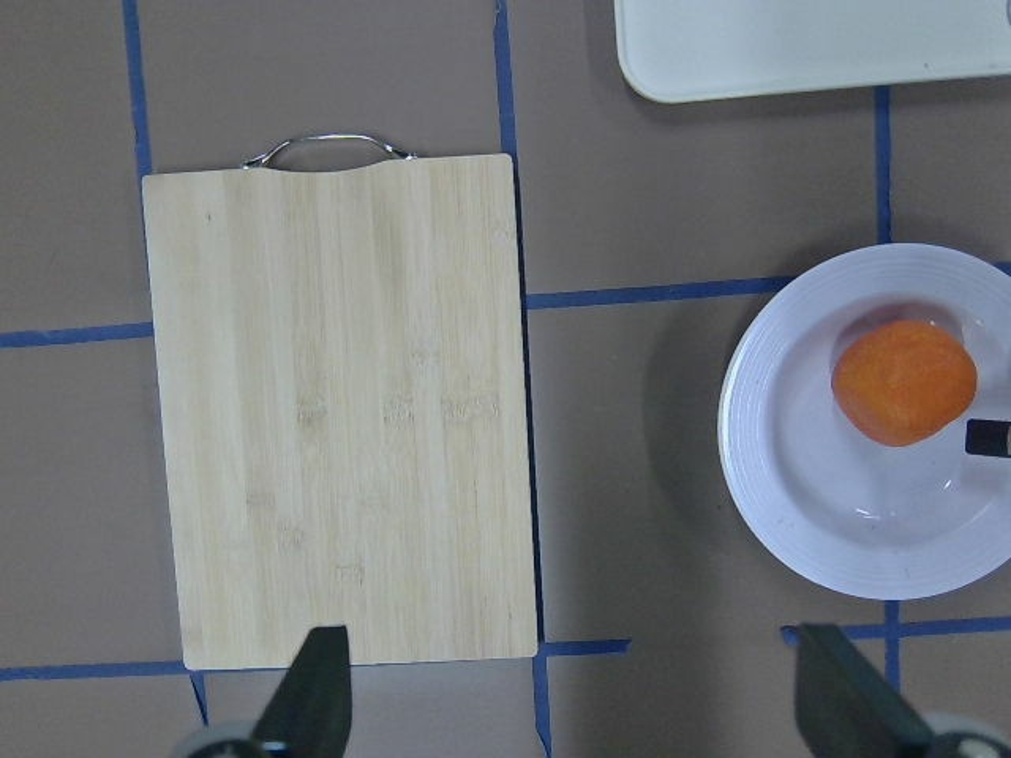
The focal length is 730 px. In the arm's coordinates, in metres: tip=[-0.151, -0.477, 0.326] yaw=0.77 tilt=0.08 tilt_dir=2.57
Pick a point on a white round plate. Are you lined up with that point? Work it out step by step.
White round plate: at (872, 520)
Going straight down, the gripper lands at: (541, 448)
Offset right in the picture ~ 0.215 m
Offset up in the picture ~ -0.050 m
Picture right, in the arm's axes = (cos(yaw), sin(yaw)) = (cos(0.77), sin(0.77)) = (0.718, 0.696)
Picture up, in the arm's axes = (-sin(yaw), cos(yaw)) = (-0.696, 0.718)
Move = offset right * picture right + offset up * picture up = 0.215 * (0.718, 0.696) + (-0.050) * (-0.696, 0.718) = (0.189, 0.114) m
Target = tip + move = (-0.151, -0.477) + (0.189, 0.114) = (0.038, -0.363) m
Distance to move = sqrt(0.189**2 + 0.114**2) = 0.221 m
Lined up (within 0.02 m)? 0.221 >= 0.02, so no
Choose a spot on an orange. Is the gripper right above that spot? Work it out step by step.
Orange: at (904, 379)
Going straight down, the gripper lands at: (541, 448)
Offset right in the picture ~ 0.205 m
Offset up in the picture ~ 0.045 m
Picture right, in the arm's axes = (cos(yaw), sin(yaw)) = (cos(0.77), sin(0.77)) = (0.718, 0.696)
Picture up, in the arm's axes = (-sin(yaw), cos(yaw)) = (-0.696, 0.718)
Move = offset right * picture right + offset up * picture up = 0.205 * (0.718, 0.696) + 0.045 * (-0.696, 0.718) = (0.116, 0.175) m
Target = tip + move = (-0.151, -0.477) + (0.116, 0.175) = (-0.035, -0.302) m
Distance to move = sqrt(0.116**2 + 0.175**2) = 0.210 m
Lined up (within 0.02 m)? 0.210 >= 0.02, so no
